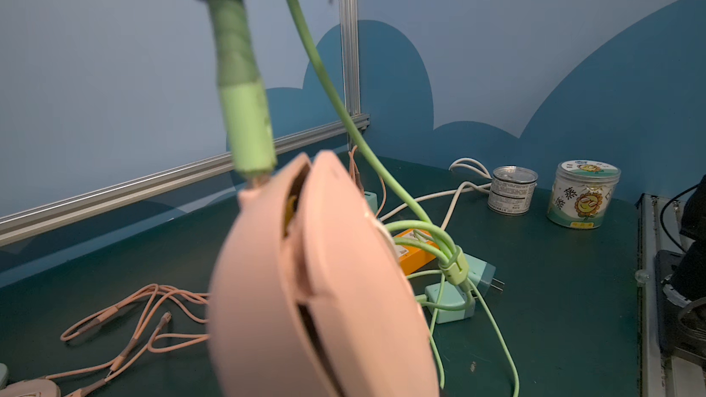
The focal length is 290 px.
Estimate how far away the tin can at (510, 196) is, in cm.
49.7
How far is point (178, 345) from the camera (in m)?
0.300
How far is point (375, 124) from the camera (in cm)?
82.8
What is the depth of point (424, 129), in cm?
75.1
